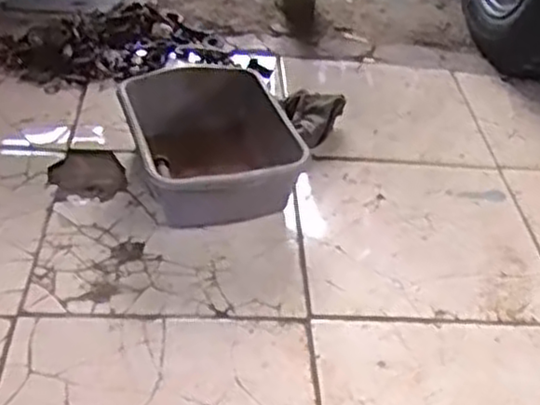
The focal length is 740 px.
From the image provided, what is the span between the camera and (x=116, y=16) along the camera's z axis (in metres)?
1.701

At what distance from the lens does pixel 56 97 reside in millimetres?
1480

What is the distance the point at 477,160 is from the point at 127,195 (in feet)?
2.203

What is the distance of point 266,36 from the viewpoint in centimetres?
177.6

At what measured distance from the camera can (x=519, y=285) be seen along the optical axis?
3.805ft

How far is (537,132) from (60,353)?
3.478ft

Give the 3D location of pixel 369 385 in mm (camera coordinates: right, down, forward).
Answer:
(131, 243, 980)

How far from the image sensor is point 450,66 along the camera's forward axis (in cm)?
174.1

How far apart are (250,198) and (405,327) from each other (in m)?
0.305

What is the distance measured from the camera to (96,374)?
0.959m

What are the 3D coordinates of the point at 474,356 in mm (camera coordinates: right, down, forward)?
(287, 216, 1037)

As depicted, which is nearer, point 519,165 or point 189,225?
point 189,225

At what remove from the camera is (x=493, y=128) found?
5.076 feet

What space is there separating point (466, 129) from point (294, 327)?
2.267 feet

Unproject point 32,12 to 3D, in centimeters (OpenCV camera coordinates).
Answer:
(-54.2, -43.3, 171.3)

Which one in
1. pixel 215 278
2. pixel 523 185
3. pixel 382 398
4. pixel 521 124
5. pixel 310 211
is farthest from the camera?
pixel 521 124

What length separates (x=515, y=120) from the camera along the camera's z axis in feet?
5.159

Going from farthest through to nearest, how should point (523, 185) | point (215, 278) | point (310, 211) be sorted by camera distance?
1. point (523, 185)
2. point (310, 211)
3. point (215, 278)

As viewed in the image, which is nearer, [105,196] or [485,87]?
[105,196]

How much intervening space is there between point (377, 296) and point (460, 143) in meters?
0.509

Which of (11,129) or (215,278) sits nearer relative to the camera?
(215,278)

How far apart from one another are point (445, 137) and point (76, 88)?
74.9 centimetres

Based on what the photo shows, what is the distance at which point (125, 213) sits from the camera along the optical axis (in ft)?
4.061
